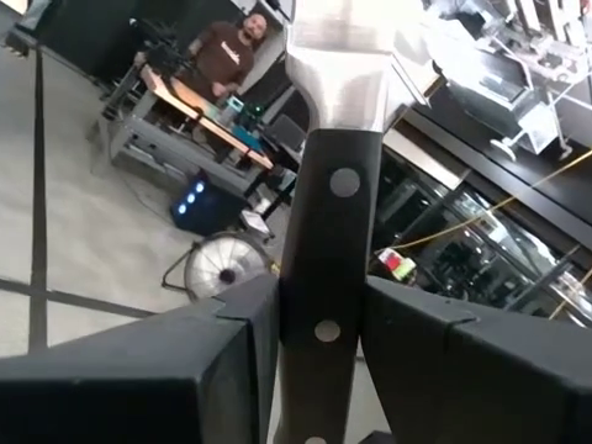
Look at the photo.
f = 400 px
- z offset the spot at (248, 236) from the black-handled steel knife at (329, 211): 8 ft
- camera range to the spot at (9, 19): 7 ft
- camera-to-spot at (170, 125) distance: 10 ft
- sensor-to-spot at (456, 180) distance: 15 ft
